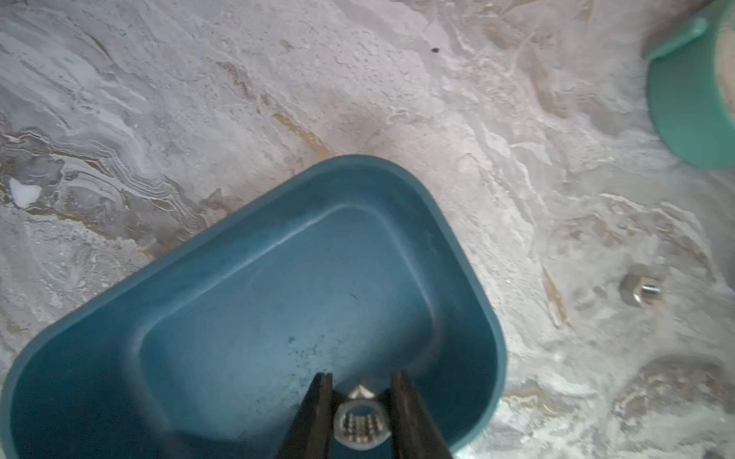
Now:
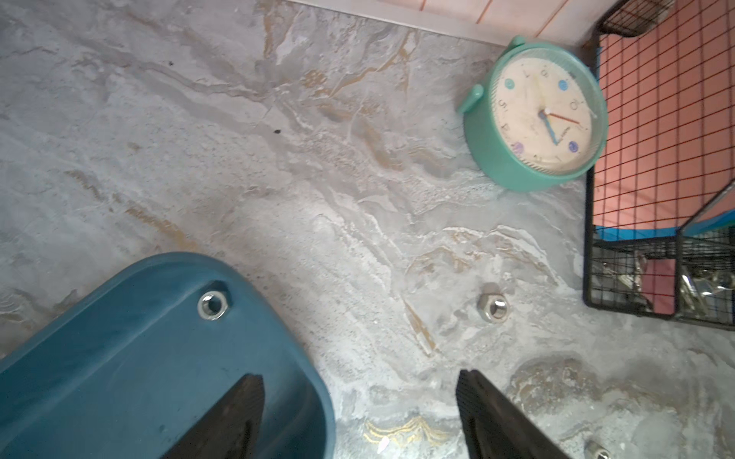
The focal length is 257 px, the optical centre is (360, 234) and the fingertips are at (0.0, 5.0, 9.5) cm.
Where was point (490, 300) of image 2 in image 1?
[641, 283]
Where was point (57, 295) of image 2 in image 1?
[203, 190]
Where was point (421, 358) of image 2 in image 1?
[549, 329]
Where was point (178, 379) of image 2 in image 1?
[311, 295]
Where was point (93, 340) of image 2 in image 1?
[244, 240]
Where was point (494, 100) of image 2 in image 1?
[719, 41]
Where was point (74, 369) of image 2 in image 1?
[221, 264]
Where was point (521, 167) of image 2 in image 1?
[732, 137]
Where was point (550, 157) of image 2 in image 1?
out of view
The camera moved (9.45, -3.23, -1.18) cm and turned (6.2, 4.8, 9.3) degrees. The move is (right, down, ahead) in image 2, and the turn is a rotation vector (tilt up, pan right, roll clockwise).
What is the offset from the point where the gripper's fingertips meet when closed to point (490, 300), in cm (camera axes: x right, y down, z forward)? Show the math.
Same point in image 1: (641, 283)
Lens distortion: small
Corrected for the turn = (641, 283) rotated by (-6.2, -4.8, -9.3) degrees = (608, 265)
Disparity in x = 608 − 490 = 118 px
Pixels from centre = 608 − 360 = 248 px
Depth = (focal length × move right − pixels from centre × move ahead) / disparity = (257 × 9.45 − 248 × (-1.18)) / 118 = (2428.65 − (-292.64)) / 118 = 2721.29 / 118 = 23.1 cm
Right of the camera ≈ 11.7 cm
Down from the camera ≈ 5.5 cm
Offset = (right, down, depth) − fingertips = (11.7, 5.5, 23.1) − (0.0, 5.0, 9.5) = (11.7, 0.5, 13.6) cm
Would closing now pinch that exact spot? no
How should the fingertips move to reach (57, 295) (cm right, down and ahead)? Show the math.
Same point in image 1: (203, 190)
Lens distortion: small
Corrected for the turn = (203, 190) rotated by (-6.2, -4.8, -9.3) degrees = (170, 245)
Disparity in x = 170 − 57 = 113 px
Pixels from centre = 170 − 360 = -190 px
Depth = (focal length × move right − pixels from centre × move ahead) / disparity = (257 × 9.45 − (-190) × (-1.18)) / 113 = (2428.65 − 224.2) / 113 = 2204.45 / 113 = 19.5 cm
Right of the camera ≈ -23.1 cm
Down from the camera ≈ 4.3 cm
Offset = (right, down, depth) − fingertips = (-23.1, 4.3, 19.5) − (0.0, 5.0, 9.5) = (-23.1, -0.7, 10.0) cm
Would closing now pinch that exact spot? no
